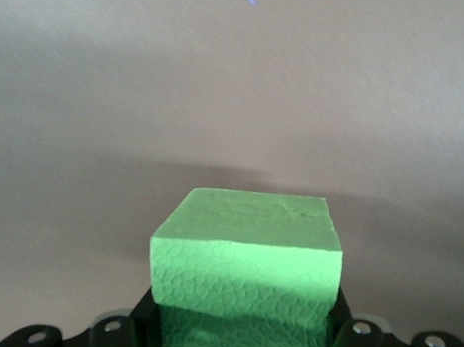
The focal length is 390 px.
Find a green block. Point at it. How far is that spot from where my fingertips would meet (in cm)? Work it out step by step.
Where the fingertips would meet: at (248, 302), depth ≈ 16.4 cm
Green block: at (245, 264), depth ≈ 12.1 cm
Forward = object depth - fingertip depth = 12.1 - 16.4 = -4.3 cm
Right of the fingertips ≈ 0.2 cm
Down from the fingertips ≈ -2.8 cm
Distance = sqrt(forward^2 + right^2 + down^2) = sqrt((-4.3)^2 + 0.2^2 + (-2.8)^2) = 5.1 cm
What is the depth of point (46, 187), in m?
0.233
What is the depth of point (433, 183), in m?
0.237
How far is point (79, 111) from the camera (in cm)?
22.5
